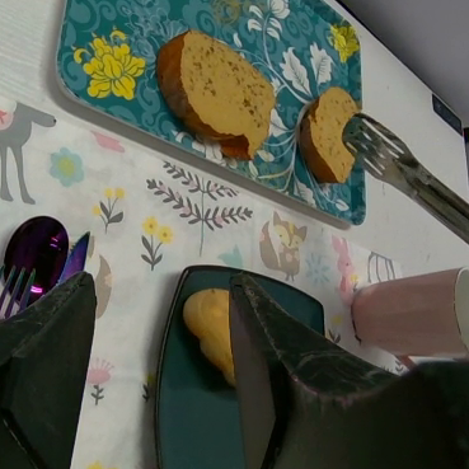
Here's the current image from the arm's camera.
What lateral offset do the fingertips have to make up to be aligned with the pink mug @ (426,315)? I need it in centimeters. 23.0 to the right
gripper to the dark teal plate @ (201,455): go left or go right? right
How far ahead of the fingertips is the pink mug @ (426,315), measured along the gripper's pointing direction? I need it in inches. 5.7
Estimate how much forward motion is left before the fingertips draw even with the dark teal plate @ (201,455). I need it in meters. 0.014
